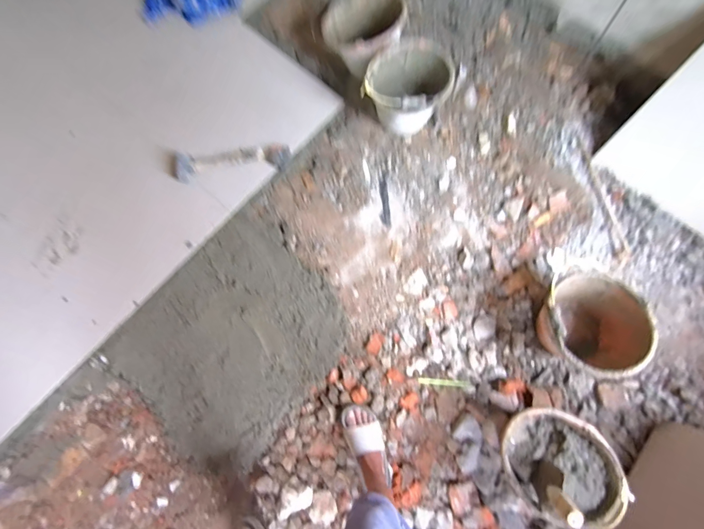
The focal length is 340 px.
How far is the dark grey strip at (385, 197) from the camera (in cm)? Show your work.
Edges: (382, 173), (386, 227)
Real size ≈ 19.9 cm
Apparent size = sqrt((386 - 382)^2 + (227 - 173)^2) = 54 px
Depth = focal length * real size / apparent size = 340 * 19.9 / 54 = 125.3 cm
